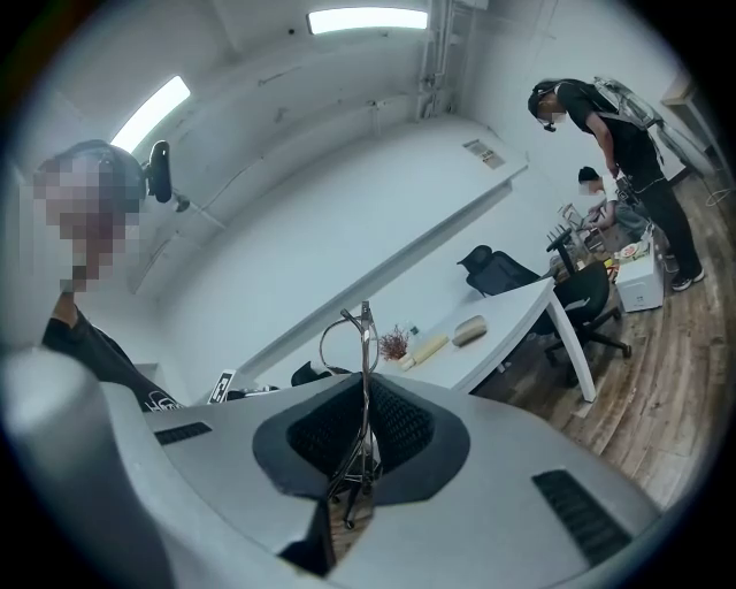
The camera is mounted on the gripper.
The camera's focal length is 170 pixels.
camera distance the point at (288,337) minus the case near (470,333) ... 2.9 ft
the point at (244,321) observed depth ... 4.8 ft
estimated 3D distance, the case near (470,333) to the point at (289,247) ... 5.4 ft
the point at (467,226) z distance from camera ... 5.5 ft
the point at (453,275) observed depth ... 5.2 ft
